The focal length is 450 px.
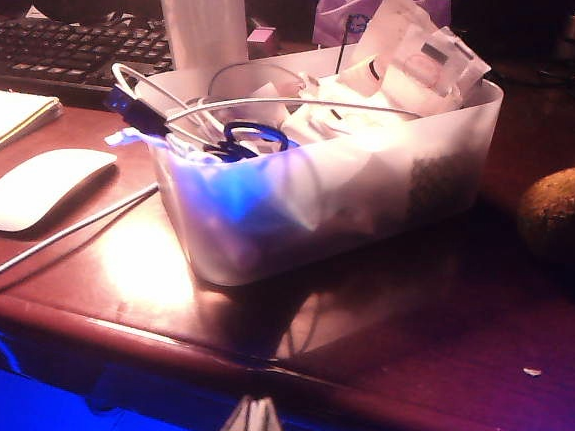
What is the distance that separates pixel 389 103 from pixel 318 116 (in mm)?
59

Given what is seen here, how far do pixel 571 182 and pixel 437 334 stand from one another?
0.393 feet

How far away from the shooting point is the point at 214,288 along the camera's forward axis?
0.900ft

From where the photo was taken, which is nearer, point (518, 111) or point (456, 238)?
point (456, 238)

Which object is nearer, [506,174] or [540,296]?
[540,296]

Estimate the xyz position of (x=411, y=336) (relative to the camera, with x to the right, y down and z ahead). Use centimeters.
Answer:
(6.7, 6.5, 24.2)

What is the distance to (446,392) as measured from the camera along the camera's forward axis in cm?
21.5

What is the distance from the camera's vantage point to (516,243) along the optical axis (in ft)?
0.985

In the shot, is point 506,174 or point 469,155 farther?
point 506,174

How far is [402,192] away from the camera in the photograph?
0.288 meters

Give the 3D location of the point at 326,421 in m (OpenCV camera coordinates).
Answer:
(0.018, 0.097, 0.212)

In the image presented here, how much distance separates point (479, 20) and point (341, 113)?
45.5 centimetres

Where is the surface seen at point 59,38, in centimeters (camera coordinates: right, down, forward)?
(-29.0, -22.6, 59.5)

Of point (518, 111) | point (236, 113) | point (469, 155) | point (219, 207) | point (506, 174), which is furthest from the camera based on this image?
point (518, 111)

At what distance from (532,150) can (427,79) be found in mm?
165

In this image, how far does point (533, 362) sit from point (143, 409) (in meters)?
0.209

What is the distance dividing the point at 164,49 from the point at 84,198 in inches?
10.50

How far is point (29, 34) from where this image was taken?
0.614 metres

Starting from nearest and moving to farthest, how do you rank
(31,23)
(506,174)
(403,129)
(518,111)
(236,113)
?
(403,129) → (236,113) → (506,174) → (518,111) → (31,23)

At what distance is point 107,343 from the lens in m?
0.247

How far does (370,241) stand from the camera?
0.300 m

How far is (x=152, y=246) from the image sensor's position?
307 millimetres

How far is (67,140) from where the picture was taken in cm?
44.2
